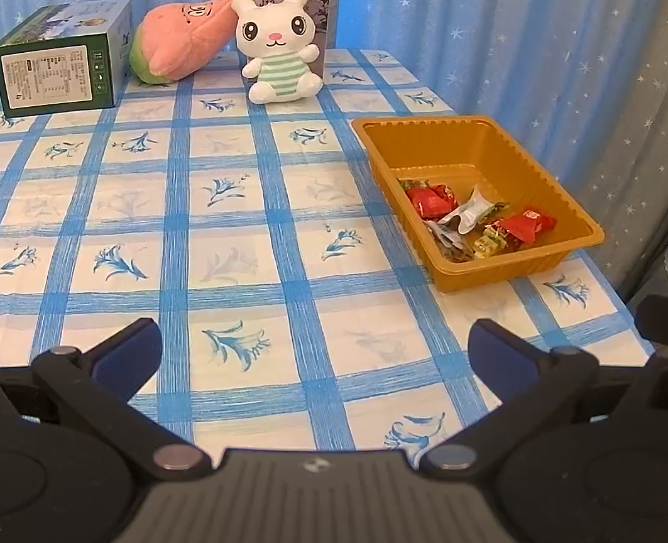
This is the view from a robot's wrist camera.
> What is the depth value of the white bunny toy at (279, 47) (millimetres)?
Roughly 635 mm.
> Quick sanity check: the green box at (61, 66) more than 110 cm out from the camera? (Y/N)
N
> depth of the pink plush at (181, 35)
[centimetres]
I'd estimate 65.6 cm.
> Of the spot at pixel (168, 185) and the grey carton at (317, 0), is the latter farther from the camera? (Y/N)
Y
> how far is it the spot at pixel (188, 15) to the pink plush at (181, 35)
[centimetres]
About 5.3 cm, straight-line.
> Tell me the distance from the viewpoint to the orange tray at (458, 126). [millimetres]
I'd estimate 595 mm.
